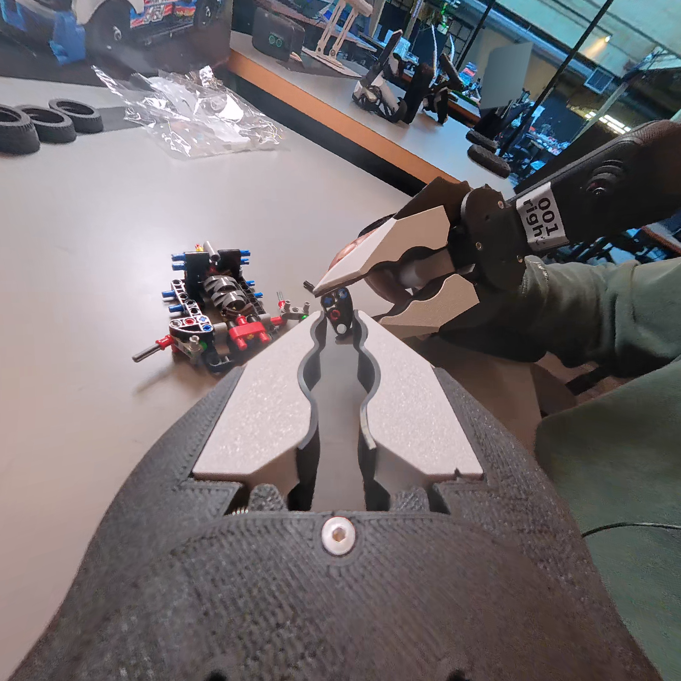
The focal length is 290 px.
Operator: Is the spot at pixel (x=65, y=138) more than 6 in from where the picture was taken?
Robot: Yes
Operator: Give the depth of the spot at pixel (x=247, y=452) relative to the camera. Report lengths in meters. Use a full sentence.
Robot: In this image, the depth of the spot at pixel (x=247, y=452) is roughly 0.068 m.
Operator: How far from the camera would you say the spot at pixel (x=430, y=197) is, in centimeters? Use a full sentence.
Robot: The spot at pixel (x=430, y=197) appears at a camera distance of 17.8 cm.
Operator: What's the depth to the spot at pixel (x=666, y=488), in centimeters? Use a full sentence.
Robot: The estimated depth of the spot at pixel (x=666, y=488) from the camera is 17.5 cm.
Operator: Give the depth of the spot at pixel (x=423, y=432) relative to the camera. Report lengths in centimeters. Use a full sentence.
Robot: In camera coordinates, the spot at pixel (x=423, y=432) has a depth of 7.4 cm.
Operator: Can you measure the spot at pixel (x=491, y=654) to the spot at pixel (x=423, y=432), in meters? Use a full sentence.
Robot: Between the spot at pixel (x=491, y=654) and the spot at pixel (x=423, y=432), the distance is 0.040 m.
